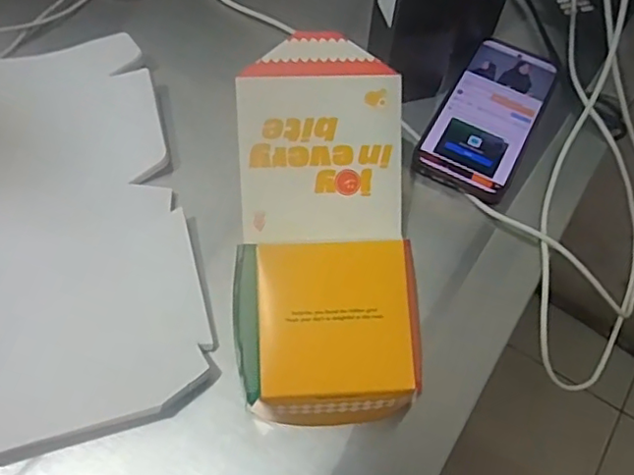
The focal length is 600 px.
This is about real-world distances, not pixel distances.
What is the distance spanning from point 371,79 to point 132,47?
23.6 centimetres

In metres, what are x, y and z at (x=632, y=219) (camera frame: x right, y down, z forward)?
(0.283, -0.016, 0.533)

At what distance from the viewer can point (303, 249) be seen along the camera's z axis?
360 millimetres

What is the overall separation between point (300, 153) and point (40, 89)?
24.4cm

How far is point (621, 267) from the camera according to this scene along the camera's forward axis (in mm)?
544

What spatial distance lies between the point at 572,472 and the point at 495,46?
957 millimetres

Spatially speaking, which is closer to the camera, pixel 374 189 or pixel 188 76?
pixel 374 189

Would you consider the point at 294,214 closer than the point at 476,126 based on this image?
Yes

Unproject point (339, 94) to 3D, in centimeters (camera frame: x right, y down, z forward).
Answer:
(1.5, -9.3, 38.7)

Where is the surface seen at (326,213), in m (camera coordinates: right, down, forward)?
(0.007, -0.016, 0.400)

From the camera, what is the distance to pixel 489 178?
46.5 cm

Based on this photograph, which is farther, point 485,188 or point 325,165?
point 485,188

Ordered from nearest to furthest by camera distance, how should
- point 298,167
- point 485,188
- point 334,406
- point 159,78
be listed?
1. point 334,406
2. point 298,167
3. point 485,188
4. point 159,78

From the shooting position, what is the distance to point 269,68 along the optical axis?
0.382m

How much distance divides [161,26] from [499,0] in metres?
0.303

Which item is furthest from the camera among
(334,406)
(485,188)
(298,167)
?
(485,188)

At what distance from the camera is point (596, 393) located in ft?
4.073

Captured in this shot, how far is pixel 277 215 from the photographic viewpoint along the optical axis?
397 mm

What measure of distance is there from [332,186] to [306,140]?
0.035 metres

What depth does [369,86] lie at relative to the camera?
38.9 centimetres

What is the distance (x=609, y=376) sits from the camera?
4.100ft

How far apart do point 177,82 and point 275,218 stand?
209 mm

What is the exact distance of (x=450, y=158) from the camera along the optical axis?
1.553 feet
